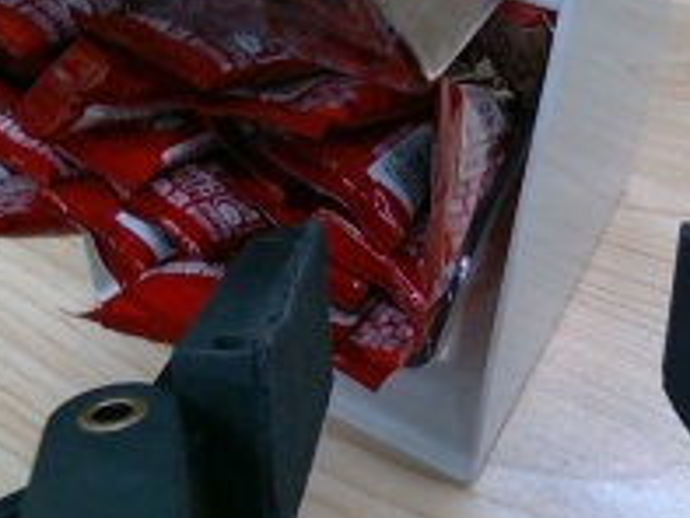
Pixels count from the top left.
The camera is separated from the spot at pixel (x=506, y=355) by 17.9 centimetres.
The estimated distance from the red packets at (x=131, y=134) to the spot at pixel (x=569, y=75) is 8.1 centimetres.
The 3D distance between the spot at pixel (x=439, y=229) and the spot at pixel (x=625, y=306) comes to 14.1 centimetres.
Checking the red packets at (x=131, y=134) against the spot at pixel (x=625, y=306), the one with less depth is the red packets at (x=131, y=134).
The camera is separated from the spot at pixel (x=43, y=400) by 23.8 centimetres.
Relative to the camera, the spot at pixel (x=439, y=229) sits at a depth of 11.3 centimetres.
